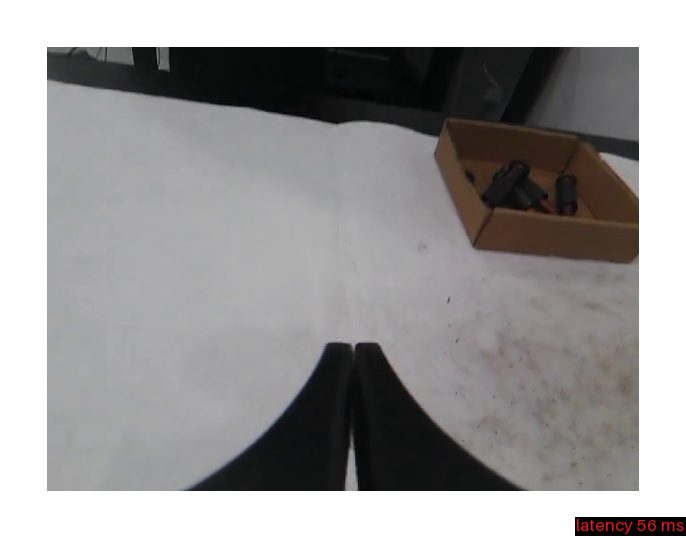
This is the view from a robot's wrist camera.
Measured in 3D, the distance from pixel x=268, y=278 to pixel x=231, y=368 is 7.3 centimetres.
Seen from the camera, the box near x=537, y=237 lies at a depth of 37.4 centimetres.
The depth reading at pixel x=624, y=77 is 111.0 centimetres.
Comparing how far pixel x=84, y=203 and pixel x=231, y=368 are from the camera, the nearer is pixel x=231, y=368.
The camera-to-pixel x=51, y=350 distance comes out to 24.2 centimetres.
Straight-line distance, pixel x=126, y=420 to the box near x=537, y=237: 31.7 centimetres.
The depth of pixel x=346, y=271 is 33.1 centimetres.
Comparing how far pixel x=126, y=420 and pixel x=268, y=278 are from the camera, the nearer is pixel x=126, y=420.
